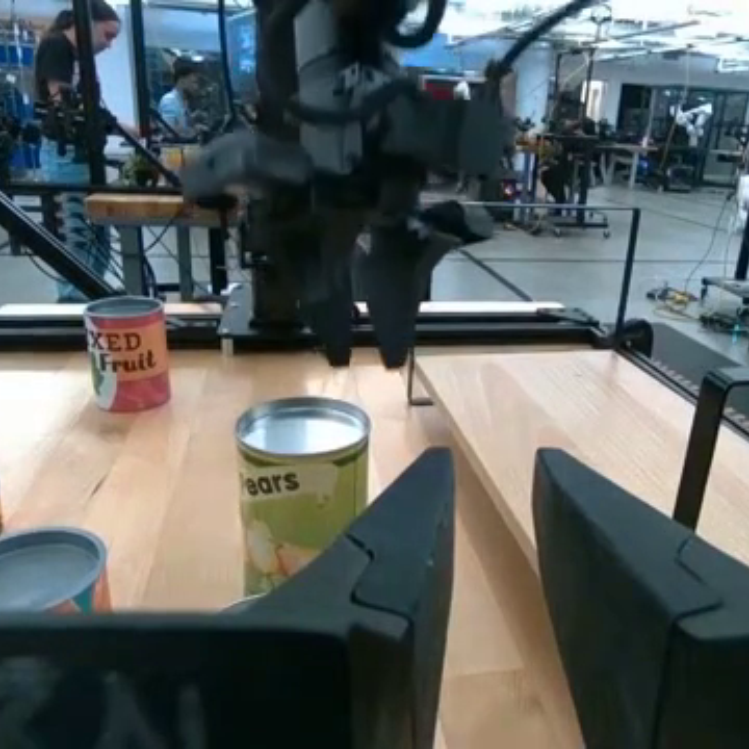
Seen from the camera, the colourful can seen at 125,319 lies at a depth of 54.1 centimeters.
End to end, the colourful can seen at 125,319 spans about 9.6 centimeters.
